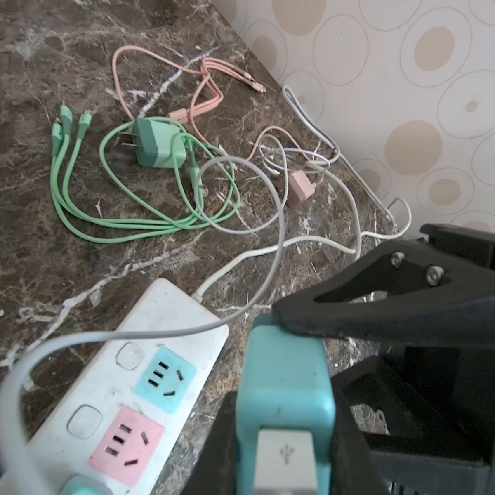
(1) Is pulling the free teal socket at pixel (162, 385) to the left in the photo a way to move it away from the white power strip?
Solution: no
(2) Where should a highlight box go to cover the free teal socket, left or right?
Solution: left
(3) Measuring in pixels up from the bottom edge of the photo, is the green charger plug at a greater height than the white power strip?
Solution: yes
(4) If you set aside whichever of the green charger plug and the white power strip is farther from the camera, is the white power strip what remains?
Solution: yes
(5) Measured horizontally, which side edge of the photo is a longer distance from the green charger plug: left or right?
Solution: right
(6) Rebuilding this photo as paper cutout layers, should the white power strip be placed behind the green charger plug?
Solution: no
